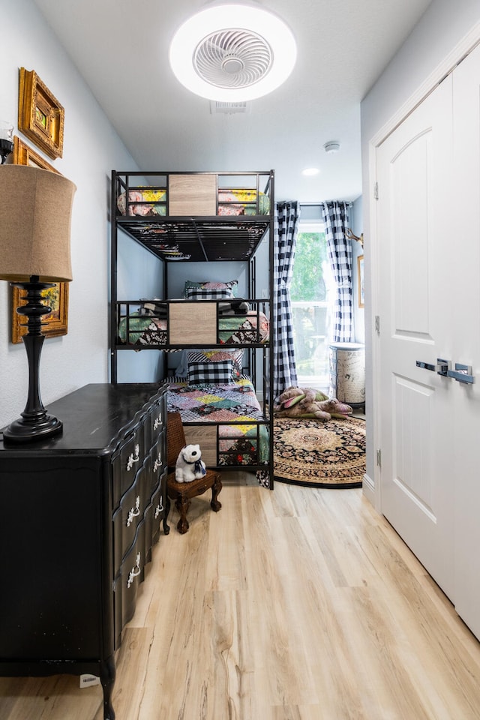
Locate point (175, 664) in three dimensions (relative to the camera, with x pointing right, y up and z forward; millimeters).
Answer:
(-219, -1039, 1275)

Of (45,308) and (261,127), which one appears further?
(261,127)

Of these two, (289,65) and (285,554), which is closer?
(289,65)

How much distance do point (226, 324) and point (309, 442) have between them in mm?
1577

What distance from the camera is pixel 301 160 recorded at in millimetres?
3396

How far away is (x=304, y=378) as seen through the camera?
526 cm

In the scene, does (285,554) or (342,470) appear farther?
(342,470)

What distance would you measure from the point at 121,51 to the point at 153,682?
2.77 meters

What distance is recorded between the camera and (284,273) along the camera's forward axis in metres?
4.89

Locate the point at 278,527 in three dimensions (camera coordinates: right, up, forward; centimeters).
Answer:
(22, -95, 213)

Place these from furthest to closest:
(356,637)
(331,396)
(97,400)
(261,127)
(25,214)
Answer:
(331,396) > (261,127) > (97,400) > (356,637) > (25,214)

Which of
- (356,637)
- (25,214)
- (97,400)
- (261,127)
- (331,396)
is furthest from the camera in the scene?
(331,396)

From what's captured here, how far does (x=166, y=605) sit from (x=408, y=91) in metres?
2.62

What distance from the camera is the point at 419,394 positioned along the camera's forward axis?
1807 mm

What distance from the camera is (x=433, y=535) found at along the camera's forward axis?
1679 millimetres

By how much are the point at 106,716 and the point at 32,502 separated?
2.16 ft

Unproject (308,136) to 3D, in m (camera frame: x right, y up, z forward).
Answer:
(0.53, 1.73, 2.90)

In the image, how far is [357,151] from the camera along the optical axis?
324cm

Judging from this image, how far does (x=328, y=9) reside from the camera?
1.69 meters

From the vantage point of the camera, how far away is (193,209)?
2496mm

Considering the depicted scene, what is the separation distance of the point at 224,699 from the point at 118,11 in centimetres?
273

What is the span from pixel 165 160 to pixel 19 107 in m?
1.97

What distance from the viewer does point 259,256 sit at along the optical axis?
4.89 metres
